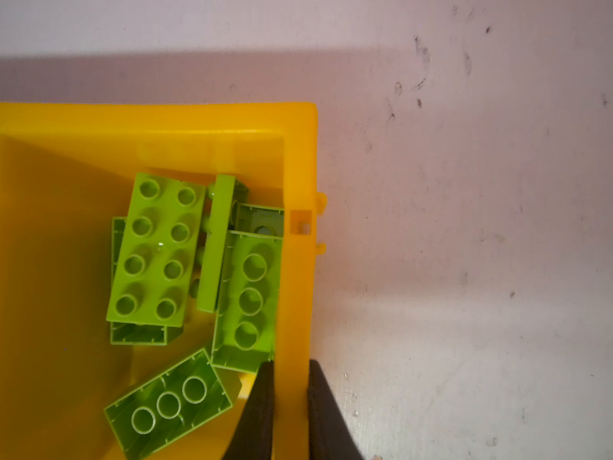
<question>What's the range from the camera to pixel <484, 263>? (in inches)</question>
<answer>approx. 5.8 inches</answer>
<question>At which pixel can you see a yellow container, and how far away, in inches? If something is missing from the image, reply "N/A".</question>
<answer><131, 115>, 3.6 inches</answer>
